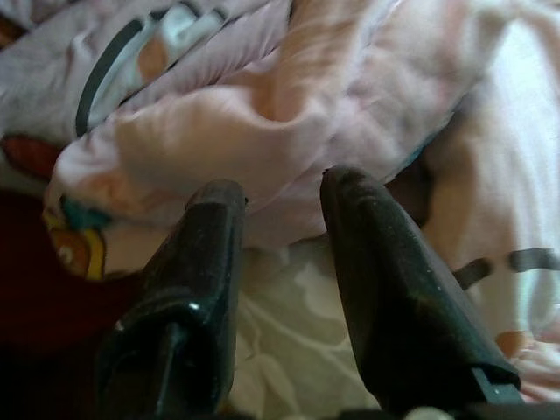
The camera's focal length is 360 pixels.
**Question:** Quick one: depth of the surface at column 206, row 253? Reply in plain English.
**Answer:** The surface at column 206, row 253 sits 2.5 inches from the camera.

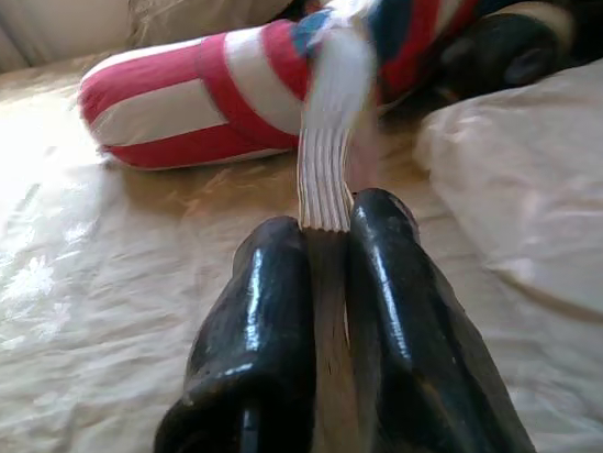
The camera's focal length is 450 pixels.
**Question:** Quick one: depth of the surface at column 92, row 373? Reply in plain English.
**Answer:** The surface at column 92, row 373 sits 21.0 inches from the camera.

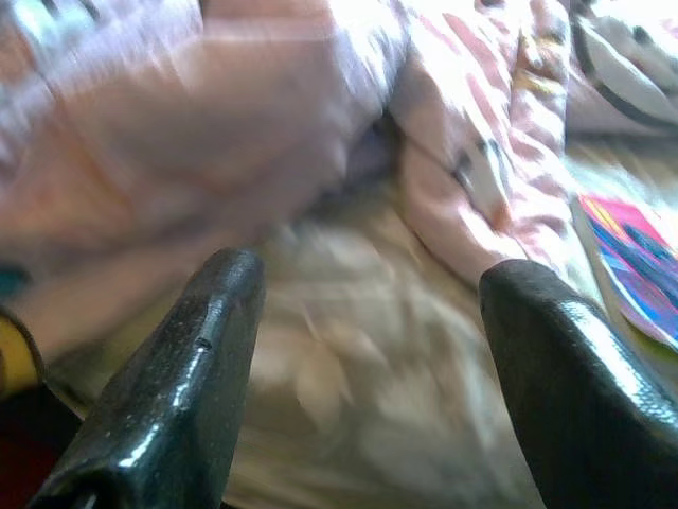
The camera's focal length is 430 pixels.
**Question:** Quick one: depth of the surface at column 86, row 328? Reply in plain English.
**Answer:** The surface at column 86, row 328 sits 9.2 inches from the camera.

